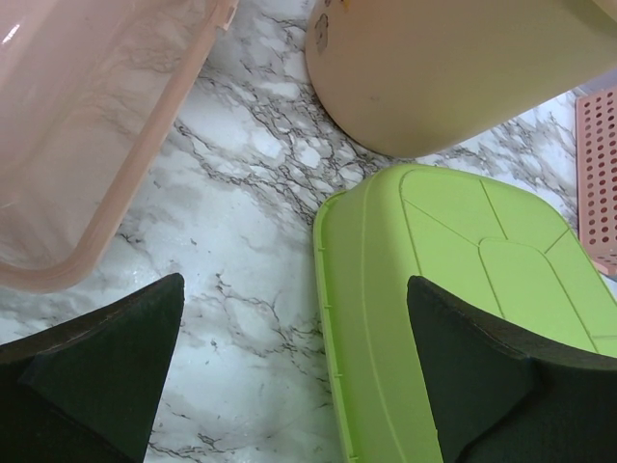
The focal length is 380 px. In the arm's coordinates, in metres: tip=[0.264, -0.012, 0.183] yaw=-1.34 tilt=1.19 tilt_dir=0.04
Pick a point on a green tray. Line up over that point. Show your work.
Green tray: at (478, 235)
Where the gripper would land: (209, 312)
Gap right in the picture ≈ 0.181 m
Gap up in the picture ≈ 0.057 m
Picture right, in the arm's axes = (cos(yaw), sin(yaw)) = (cos(-1.34), sin(-1.34)) = (0.229, -0.973)
Picture up, in the arm's axes = (-sin(yaw), cos(yaw)) = (0.973, 0.229)
Move = gap right × picture right + gap up × picture up = 0.181 × (0.229, -0.973) + 0.057 × (0.973, 0.229) = (0.097, -0.163) m
New position = tip + move = (0.264, -0.012) + (0.097, -0.163) = (0.361, -0.175) m
Distance to move = √(0.097² + (-0.163)²) = 0.190 m
Lined up before the move (within 0.02 m)? 0.190 ≥ 0.02, so no
